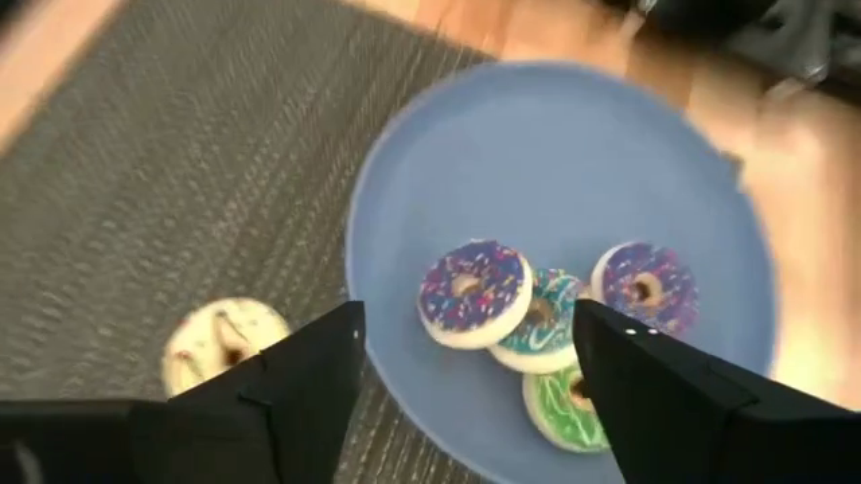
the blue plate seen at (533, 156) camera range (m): 0.21
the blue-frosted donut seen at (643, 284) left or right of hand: right
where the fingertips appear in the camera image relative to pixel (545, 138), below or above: below
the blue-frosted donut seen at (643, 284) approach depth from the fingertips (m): 0.07
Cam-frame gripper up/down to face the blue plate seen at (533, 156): up
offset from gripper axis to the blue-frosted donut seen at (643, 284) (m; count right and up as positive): (+0.08, -0.02)
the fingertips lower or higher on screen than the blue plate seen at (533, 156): lower
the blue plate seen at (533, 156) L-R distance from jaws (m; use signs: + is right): +0.04
